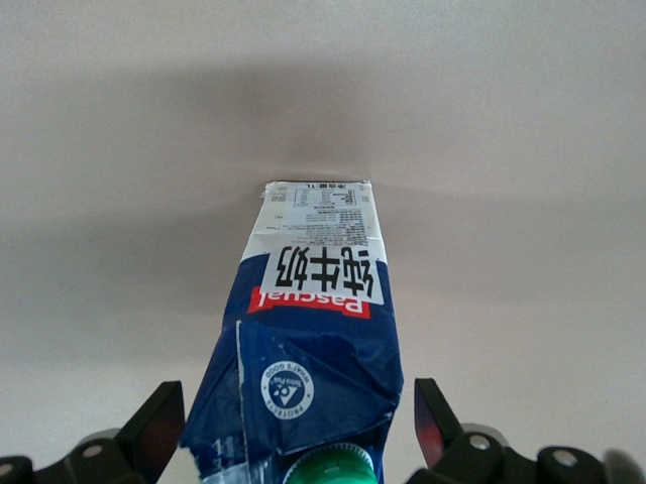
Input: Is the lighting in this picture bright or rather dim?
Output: Rather dim, with soft shadows
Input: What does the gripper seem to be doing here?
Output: It seems to be reaching for a blue and white carton, perhaps to grasp it.
Input: What's the range from the camera to the carton at (x=314, y=323)? A rough figure will do.
Output: 14 cm
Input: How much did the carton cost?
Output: Can't tell from the photo
